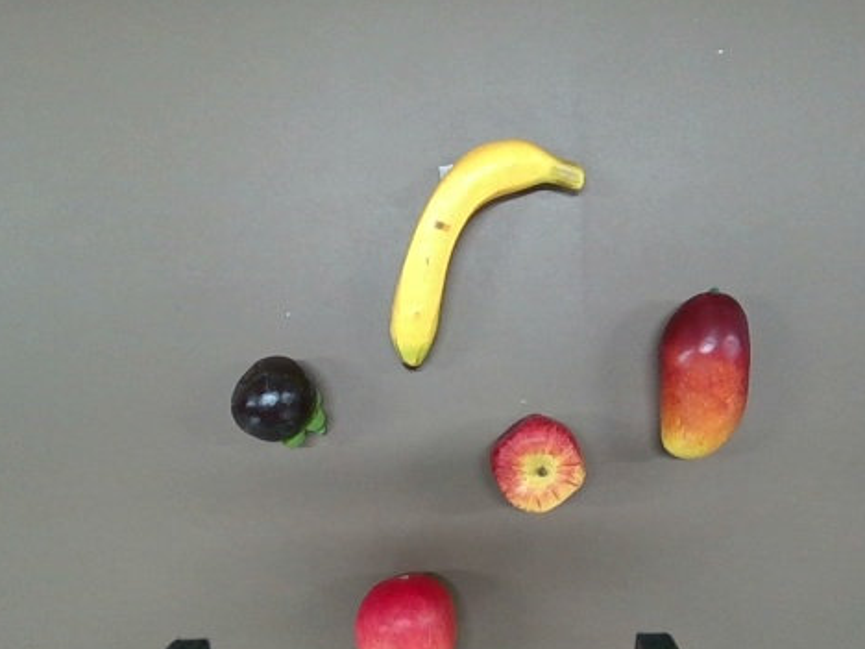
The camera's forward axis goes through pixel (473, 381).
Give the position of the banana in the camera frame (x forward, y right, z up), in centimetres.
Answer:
(50.2, 2.0, 14.9)
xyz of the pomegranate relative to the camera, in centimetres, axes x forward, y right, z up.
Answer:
(51.4, -4.7, -16.6)
